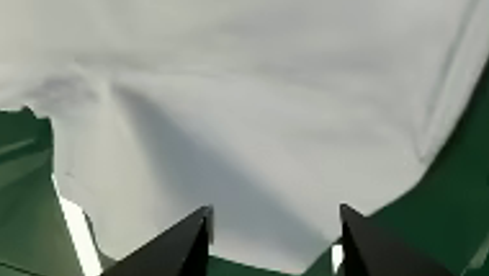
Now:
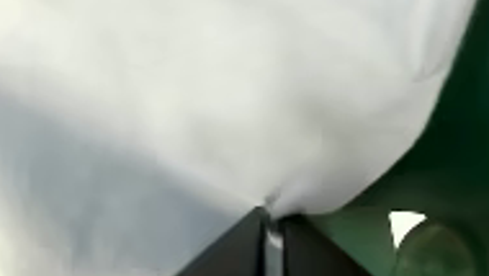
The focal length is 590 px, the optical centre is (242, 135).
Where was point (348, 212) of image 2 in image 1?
[372, 221]
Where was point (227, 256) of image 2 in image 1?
on the gripper
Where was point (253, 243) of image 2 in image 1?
on the gripper
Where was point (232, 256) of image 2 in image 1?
on the gripper
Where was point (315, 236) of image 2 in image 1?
on the gripper
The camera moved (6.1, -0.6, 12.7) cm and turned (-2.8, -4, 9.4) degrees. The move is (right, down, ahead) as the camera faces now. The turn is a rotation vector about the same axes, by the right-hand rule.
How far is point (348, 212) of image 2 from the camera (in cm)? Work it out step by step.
Same point in image 1: (372, 221)
Lens distortion: small
Corrected for the turn = (372, 221) rotated by (2.8, 4, -9.4) degrees = (425, 167)
Disparity in x = 425 - 348 = 77 px
Pixels from centre = 425 - 242 = 183 px
Depth = (focal length · move right - pixels from centre · move ahead) / disparity = (590 · 6.1 - 183 · 12.7) / 77 = (3599 - 2324.1) / 77 = 1274.9 / 77 = 16.6 cm
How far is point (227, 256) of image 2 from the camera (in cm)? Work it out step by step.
Same point in image 1: it moves with the camera, so can't triangulate
Estimated depth ≈ 13.3 cm
